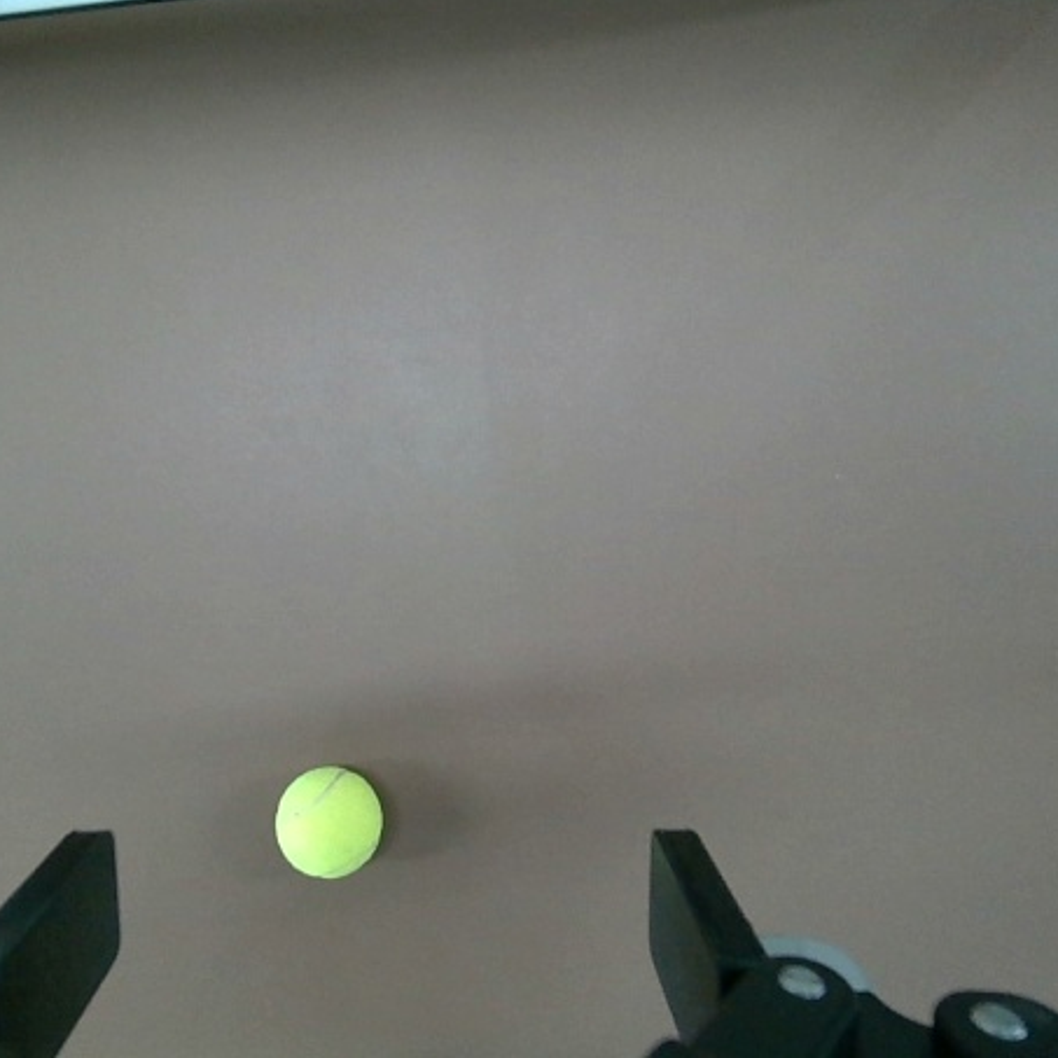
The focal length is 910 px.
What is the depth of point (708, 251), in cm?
58.2
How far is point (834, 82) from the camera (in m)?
0.580
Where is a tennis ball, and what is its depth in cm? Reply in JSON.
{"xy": [325, 825], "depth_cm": 55.0}
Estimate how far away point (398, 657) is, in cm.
58.6
